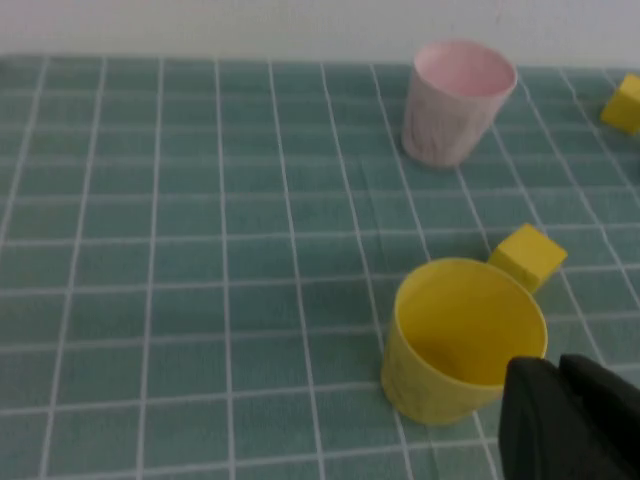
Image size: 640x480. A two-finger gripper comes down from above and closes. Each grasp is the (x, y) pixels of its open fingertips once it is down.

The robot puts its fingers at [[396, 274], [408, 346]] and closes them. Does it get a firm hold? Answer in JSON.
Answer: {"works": false, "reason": "slips"}

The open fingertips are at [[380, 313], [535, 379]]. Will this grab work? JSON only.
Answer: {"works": true}

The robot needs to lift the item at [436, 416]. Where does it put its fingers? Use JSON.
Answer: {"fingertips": [[382, 307], [532, 389]]}

